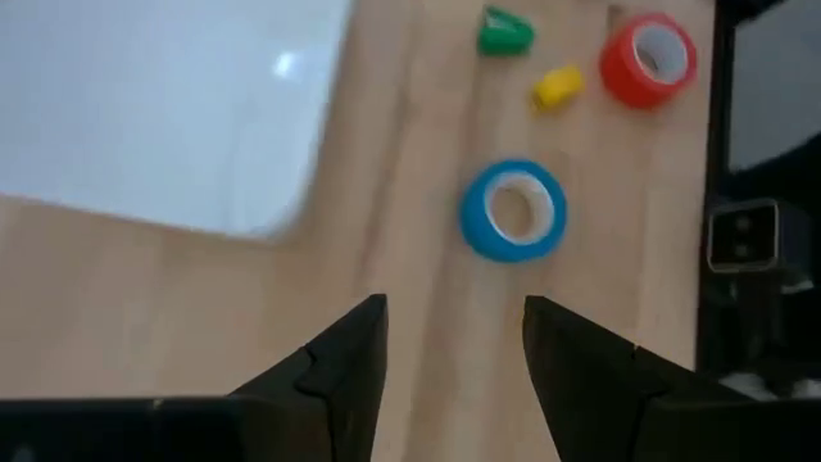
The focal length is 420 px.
> How much reach is still needed along the approach axis to get level with the blue tape at pixel <515, 211>?
0.165 m or so.
> how much do we shift the wrist sideways to center the fingers on the blue tape at pixel <515, 211>
0.056 m to the right.
